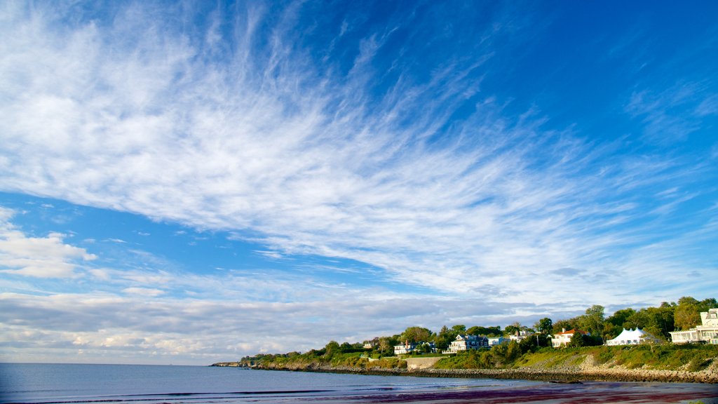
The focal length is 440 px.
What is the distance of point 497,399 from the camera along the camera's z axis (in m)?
46.0

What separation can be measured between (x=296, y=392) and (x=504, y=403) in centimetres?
3684

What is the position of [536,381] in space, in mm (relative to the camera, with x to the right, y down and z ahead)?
(30178, 30656, 74562)

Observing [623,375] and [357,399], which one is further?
[623,375]

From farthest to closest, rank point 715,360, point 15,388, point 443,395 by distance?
point 15,388
point 715,360
point 443,395

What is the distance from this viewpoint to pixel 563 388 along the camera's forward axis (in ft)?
191

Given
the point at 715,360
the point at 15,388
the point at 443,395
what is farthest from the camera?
the point at 15,388

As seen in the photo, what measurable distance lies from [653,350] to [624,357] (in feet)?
16.0

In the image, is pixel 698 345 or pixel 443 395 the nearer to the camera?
pixel 443 395

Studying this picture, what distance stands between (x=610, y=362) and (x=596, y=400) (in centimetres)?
4438

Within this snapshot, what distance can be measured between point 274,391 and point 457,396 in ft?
111

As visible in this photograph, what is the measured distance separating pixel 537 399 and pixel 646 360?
40.3 meters

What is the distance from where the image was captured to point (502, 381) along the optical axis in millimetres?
78875

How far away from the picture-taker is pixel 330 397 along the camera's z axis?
56.9 m

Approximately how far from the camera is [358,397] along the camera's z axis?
55.4 metres

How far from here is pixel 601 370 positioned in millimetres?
78625

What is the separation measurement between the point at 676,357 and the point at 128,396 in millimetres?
81671

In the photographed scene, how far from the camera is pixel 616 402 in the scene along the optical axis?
134 feet

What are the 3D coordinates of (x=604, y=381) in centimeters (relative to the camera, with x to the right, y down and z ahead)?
(3838, 2809, 6831)

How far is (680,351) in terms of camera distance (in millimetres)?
69500

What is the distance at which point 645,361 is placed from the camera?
72.7 metres

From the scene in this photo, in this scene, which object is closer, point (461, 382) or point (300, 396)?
point (300, 396)

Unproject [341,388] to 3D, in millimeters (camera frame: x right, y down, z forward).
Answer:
(-3094, 32211, 75688)
